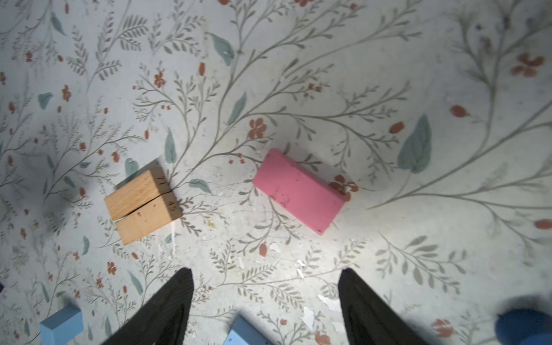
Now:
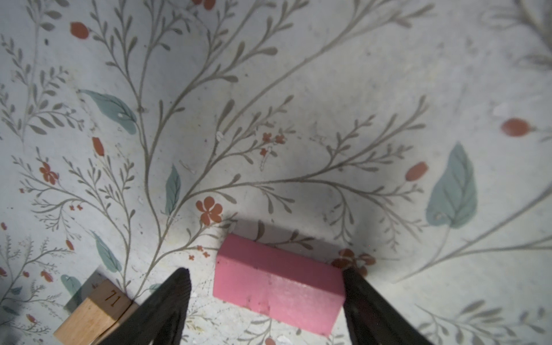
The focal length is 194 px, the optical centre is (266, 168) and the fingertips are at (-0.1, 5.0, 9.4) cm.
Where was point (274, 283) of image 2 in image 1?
[300, 180]
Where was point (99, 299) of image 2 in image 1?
[155, 175]
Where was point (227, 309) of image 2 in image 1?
[240, 211]
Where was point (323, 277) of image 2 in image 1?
[329, 187]
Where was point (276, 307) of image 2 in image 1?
[294, 200]
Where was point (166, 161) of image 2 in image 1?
[242, 88]
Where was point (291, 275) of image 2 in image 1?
[311, 178]
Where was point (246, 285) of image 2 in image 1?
[279, 178]
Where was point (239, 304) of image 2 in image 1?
[268, 193]
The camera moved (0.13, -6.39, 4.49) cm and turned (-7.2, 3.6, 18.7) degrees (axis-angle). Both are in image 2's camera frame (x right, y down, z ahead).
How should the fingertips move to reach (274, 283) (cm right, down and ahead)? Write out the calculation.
Match in image 1: (300, 180)
Lens distortion: small
With the camera's turn undone = (300, 180) rotated by (7.2, -3.6, -18.7) degrees = (286, 146)
Parallax in y = 146 - 283 = -137 px
Pixels from centre = 146 - 168 = -22 px
Depth = (focal length × move down - pixels from centre × move ahead) / parallax = (194 × (-6.39) - (-22) × 4.49) / (-137) = (-1239.66 - (-98.78)) / (-137) = -1140.88 / (-137) = 8.3 cm
Right of the camera ≈ 0.4 cm
Down from the camera ≈ 4.6 cm
From the fingertips = (right, down, depth) - fingertips = (0.4, 4.6, 8.3) - (-0.1, 5.0, 9.4) = (0.5, -0.4, -1.1) cm
If I closed now, would that point be between the fingertips? yes
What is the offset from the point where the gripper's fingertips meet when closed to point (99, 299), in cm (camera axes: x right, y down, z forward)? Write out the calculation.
Match in image 1: (155, 175)
Lens distortion: small
With the camera's turn undone = (155, 175) rotated by (7.2, -3.6, -18.7) degrees = (144, 189)
Parallax in y = 189 - 299 = -110 px
Pixels from centre = 189 - 168 = 21 px
Depth = (focal length × move down - pixels from centre × move ahead) / parallax = (194 × (-6.39) - 21 × 4.49) / (-110) = (-1239.66 - 94.29) / (-110) = -1333.95 / (-110) = 12.1 cm
Right of the camera ≈ -10.4 cm
Down from the camera ≈ 7.7 cm
From the fingertips = (right, down, depth) - fingertips = (-10.4, 7.7, 12.1) - (-0.1, 5.0, 9.4) = (-10.3, 2.7, 2.7) cm
If I closed now, would that point be between the fingertips? no
